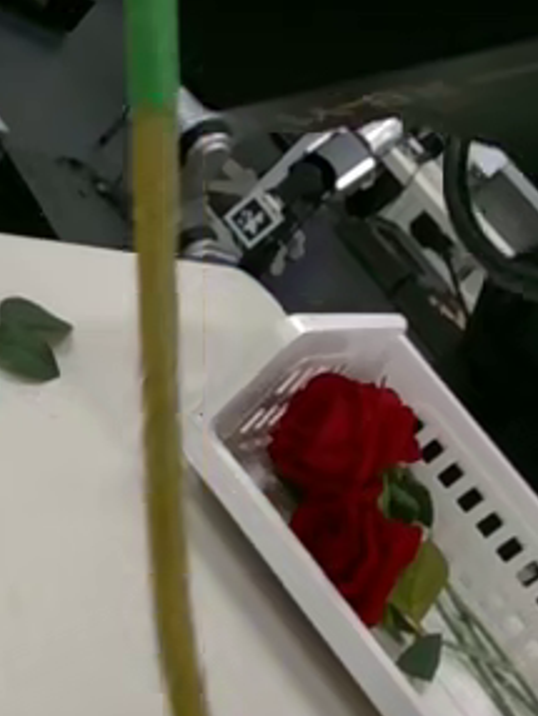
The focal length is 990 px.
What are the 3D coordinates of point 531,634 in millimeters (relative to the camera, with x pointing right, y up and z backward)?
(210, -222, -779)

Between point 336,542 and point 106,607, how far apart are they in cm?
17.5

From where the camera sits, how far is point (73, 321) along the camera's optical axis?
66.0 cm

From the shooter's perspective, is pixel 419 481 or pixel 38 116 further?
pixel 38 116

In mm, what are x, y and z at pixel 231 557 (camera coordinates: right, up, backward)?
(-23, -123, -601)

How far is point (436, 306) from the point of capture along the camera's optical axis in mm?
5005

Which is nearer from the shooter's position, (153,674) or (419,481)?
(153,674)

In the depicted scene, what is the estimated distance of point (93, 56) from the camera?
409.4 cm

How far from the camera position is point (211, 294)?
0.903 meters

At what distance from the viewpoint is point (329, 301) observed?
4.050 m

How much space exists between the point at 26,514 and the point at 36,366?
4.74 inches

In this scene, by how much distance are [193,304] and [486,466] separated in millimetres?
280

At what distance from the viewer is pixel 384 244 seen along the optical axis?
4985 millimetres

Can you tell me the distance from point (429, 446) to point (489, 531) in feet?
0.274

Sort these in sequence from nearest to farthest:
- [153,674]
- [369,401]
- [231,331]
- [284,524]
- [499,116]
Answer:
[499,116], [153,674], [284,524], [369,401], [231,331]

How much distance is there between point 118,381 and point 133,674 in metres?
0.239

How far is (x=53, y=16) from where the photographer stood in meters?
3.908

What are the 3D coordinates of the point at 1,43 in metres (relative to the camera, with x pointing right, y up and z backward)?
(-0.918, 1.074, -3.391)

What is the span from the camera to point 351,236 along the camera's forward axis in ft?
16.352

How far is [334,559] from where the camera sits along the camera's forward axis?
0.599m

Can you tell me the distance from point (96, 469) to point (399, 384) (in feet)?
1.089

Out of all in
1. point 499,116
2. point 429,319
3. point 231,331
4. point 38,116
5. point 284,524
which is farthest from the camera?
point 429,319
